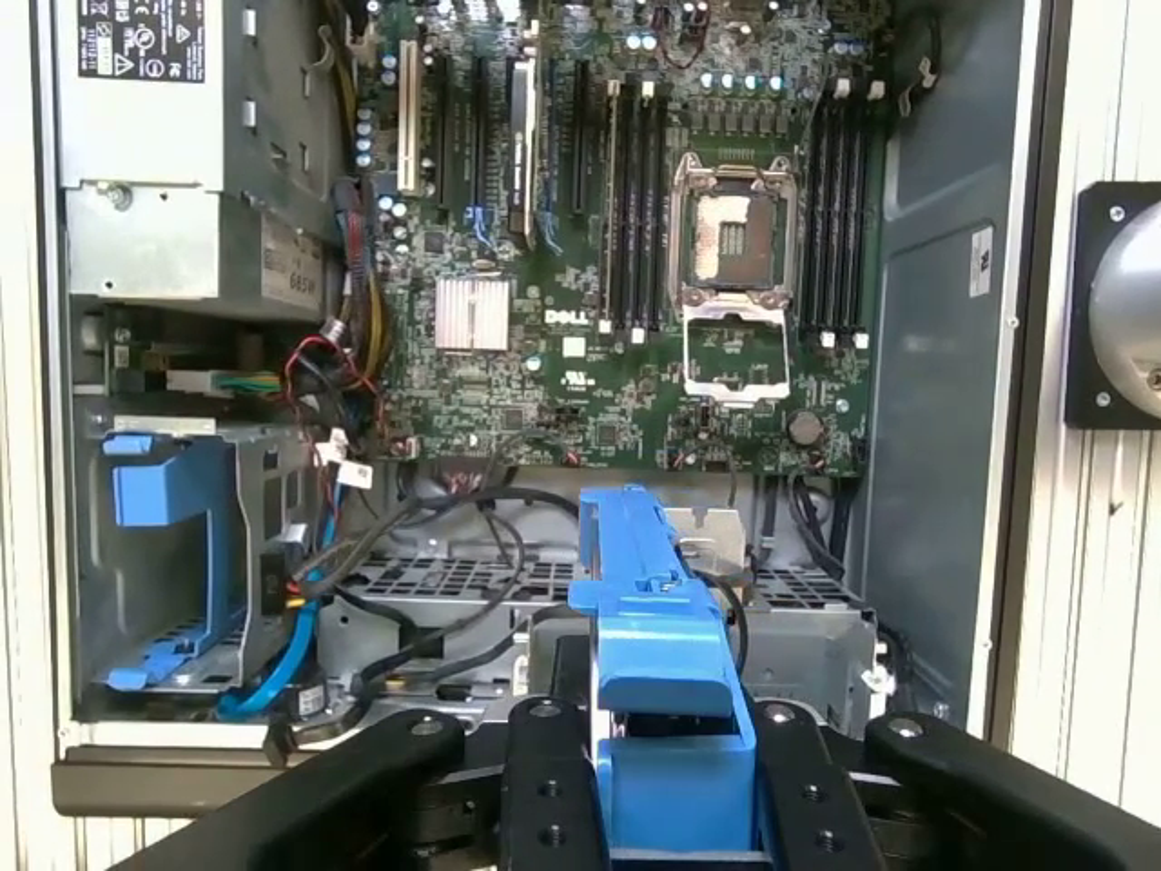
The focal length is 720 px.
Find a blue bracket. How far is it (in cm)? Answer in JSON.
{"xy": [675, 793], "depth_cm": 10.0}
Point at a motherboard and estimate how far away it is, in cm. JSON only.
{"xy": [626, 198], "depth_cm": 43.9}
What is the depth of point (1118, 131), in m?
0.466
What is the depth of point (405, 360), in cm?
45.1
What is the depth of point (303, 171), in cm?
38.0
